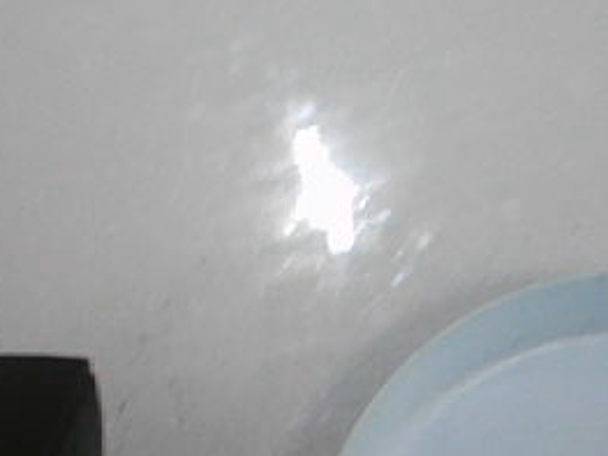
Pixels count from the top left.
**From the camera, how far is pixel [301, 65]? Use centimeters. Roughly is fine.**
37 cm

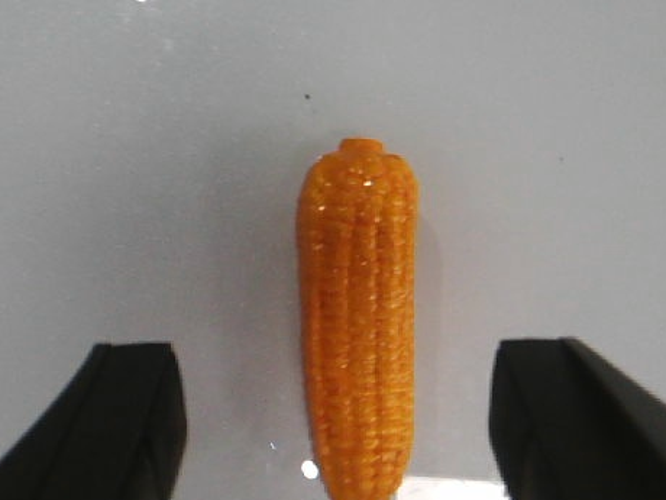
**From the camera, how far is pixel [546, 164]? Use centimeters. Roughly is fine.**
30 cm

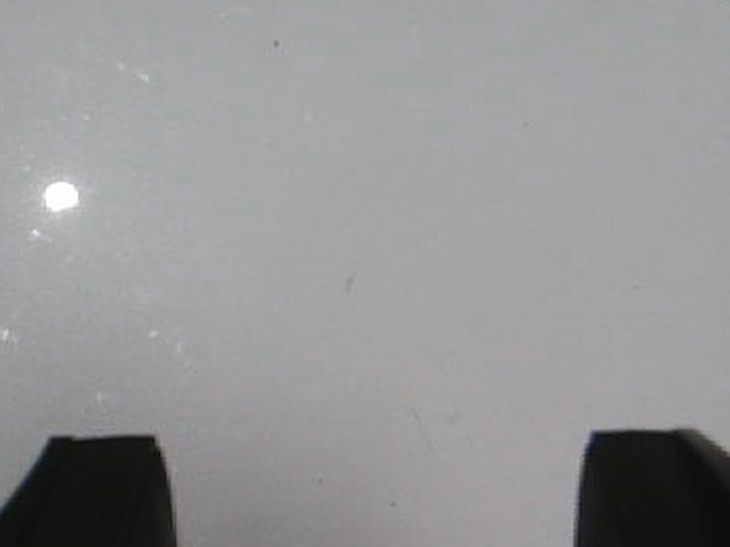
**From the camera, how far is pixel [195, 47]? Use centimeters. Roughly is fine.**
41 cm

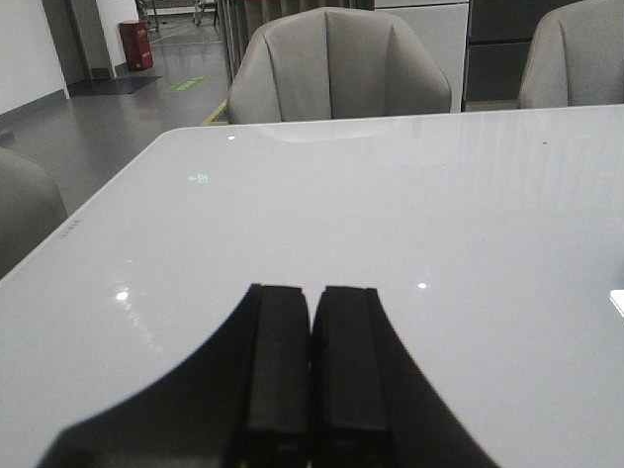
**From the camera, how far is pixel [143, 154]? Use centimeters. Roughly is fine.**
78 cm

